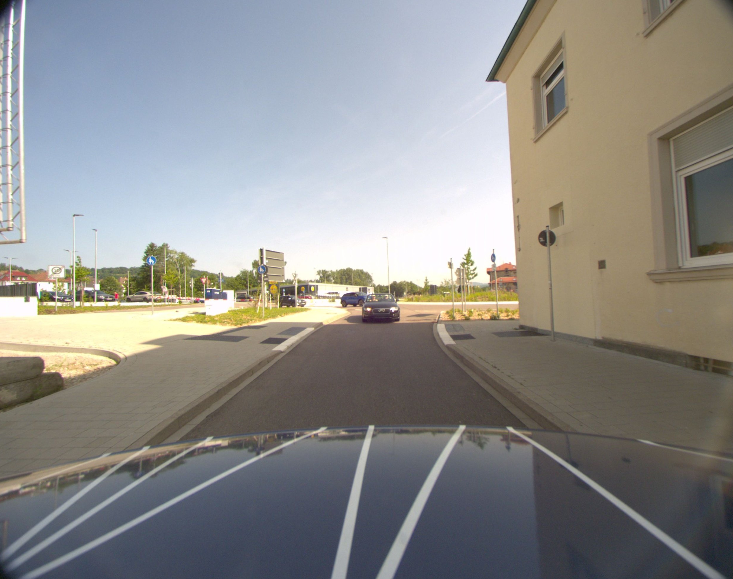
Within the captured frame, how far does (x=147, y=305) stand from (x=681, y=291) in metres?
40.9

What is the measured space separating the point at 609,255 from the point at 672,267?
3.49ft

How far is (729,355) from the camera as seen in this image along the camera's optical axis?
3.43 metres

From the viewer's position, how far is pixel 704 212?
5.36 m

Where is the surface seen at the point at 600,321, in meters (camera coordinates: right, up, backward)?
(4.80, -0.65, -5.42)

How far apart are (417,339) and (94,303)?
35.5m

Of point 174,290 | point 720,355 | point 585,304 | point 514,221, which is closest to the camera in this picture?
point 720,355

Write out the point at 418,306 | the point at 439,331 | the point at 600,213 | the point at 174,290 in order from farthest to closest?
the point at 174,290 → the point at 418,306 → the point at 439,331 → the point at 600,213

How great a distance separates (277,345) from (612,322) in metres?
8.09

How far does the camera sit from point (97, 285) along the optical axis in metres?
30.0

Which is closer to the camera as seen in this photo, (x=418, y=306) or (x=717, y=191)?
(x=717, y=191)

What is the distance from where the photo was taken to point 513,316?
12.9m

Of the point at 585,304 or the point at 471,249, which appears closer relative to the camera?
the point at 585,304

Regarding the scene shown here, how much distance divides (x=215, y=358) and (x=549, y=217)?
904cm

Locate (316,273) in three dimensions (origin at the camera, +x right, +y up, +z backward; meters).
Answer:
(-12.72, 4.09, -69.76)

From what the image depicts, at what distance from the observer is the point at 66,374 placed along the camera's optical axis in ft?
18.6

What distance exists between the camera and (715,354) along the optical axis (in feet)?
11.7

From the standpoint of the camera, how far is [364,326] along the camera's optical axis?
12.1 m

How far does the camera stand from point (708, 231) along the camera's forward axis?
533 cm

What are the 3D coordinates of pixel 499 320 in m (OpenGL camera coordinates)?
(5.92, -1.39, -11.77)

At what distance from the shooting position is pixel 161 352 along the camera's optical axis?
270 inches

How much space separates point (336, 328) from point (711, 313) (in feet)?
33.0

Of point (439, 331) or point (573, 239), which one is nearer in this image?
point (573, 239)
